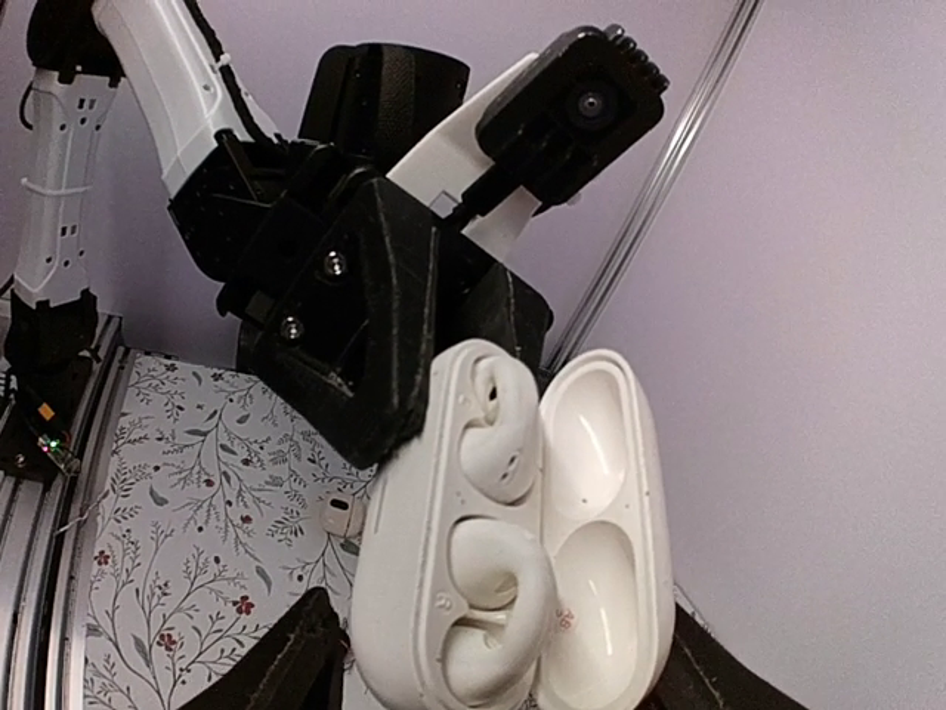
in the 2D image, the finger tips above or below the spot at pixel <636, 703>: above
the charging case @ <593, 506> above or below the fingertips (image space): above
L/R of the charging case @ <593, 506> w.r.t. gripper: right
